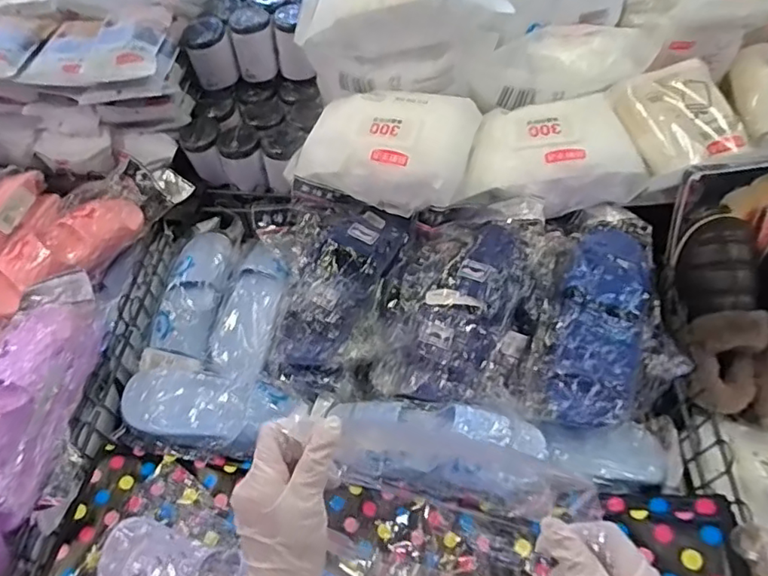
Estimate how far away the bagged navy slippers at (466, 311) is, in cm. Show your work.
Edge pixels: (455, 222), (455, 402)
Actual span ~ 27.3 cm
Span in pixels = 402 - 222 = 180 px
Focal length ~ 560 px
Depth = focal length * actual span / span in pixels = 560 * 27.3 / 180 = 84.9 cm
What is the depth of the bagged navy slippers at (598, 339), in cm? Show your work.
Edge pixels: (615, 229), (584, 427)
Actual span ~ 28.2 cm
Span in pixels = sqrt((615 - 584)**2 + (427 - 229)**2) = 200 px
Depth = focal length * actual span / span in pixels = 560 * 28.2 / 200 = 79.0 cm
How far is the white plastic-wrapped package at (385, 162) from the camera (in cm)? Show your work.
Edge pixels: (293, 157), (469, 156)
Actual span ~ 29.6 cm
Span in pixels = sqrt((469 - 293)**2 + (157 - 156)**2) = 176 px
Depth = focal length * actual span / span in pixels = 560 * 29.6 / 176 = 94.2 cm
